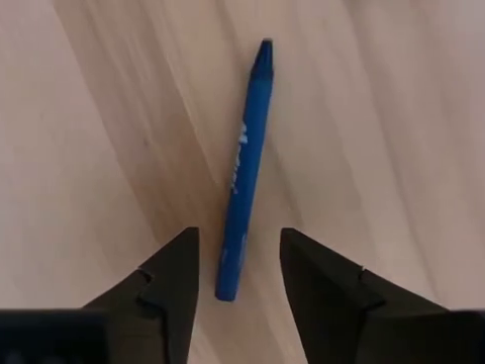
### how far left-right is the blue pen near 261,80 relative to the hand
Reply in plain English.
0.5 centimeters right.

### Question for the scene: gripper goes 3 centimeters ahead in its facing direction — is the blue pen near 261,80 still beyond it? Reply YES or NO.
NO.

### In the gripper's own coordinates, how far up or down is the blue pen near 261,80 from its approach axis? Reply in plain English.
Move 5.0 centimeters up.

